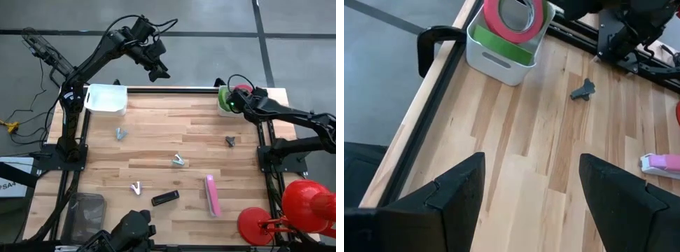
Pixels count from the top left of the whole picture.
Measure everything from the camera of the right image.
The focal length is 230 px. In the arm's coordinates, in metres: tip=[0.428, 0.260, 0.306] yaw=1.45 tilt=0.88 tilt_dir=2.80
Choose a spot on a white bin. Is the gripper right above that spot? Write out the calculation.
White bin: at (501, 66)
Spot straight below the gripper: (475, 227)
Error right in the image ≈ 0.019 m
Error up in the image ≈ 0.281 m
Image right, in the arm's axes = (cos(yaw), sin(yaw)) = (cos(1.45), sin(1.45)) = (0.121, 0.993)
Image up, in the arm's axes = (-sin(yaw), cos(yaw)) = (-0.993, 0.121)
Move = error right · image right + error up · image up = 0.019 · (0.121, 0.993) + 0.281 · (-0.993, 0.121) = (-0.277, 0.053) m
Target = tip + move = (0.428, 0.260) + (-0.277, 0.053) = (0.151, 0.313) m
Length of the move = √((-0.277)² + 0.053²) = 0.282 m
Lined up (within 0.02 m)? 0.282 ≥ 0.02, so no
